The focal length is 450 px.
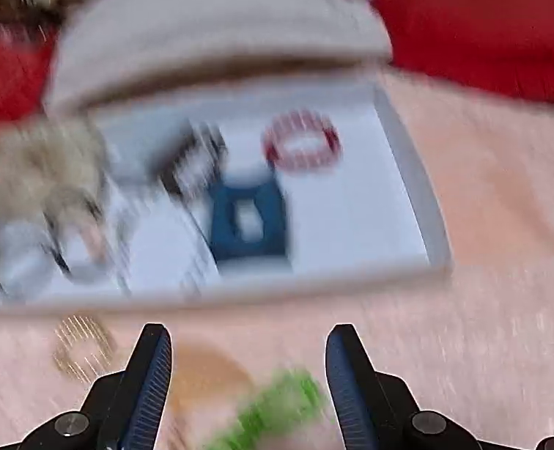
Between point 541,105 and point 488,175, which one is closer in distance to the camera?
point 488,175

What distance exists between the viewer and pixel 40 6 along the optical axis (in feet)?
2.536

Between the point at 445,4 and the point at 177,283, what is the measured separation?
0.399 meters

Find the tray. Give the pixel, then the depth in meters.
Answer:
[420, 185], 0.289 meters

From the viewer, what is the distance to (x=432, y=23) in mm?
428

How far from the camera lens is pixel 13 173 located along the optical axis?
328 mm

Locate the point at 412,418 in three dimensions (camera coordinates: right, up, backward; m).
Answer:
(0.027, -0.037, -0.079)

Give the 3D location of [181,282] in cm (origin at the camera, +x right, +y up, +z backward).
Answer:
(-6.0, -3.7, -28.2)

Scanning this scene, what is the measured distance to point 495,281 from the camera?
0.250 meters

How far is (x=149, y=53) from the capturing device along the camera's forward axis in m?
0.429

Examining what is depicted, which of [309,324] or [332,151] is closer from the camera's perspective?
[309,324]

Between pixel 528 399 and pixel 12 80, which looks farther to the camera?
pixel 12 80

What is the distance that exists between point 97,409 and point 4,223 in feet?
1.065

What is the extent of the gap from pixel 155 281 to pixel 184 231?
45 millimetres

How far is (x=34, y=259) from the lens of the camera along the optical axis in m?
0.313

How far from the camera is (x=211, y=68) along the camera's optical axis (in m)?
0.456

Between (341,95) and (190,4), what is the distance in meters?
0.190

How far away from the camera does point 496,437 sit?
185 mm
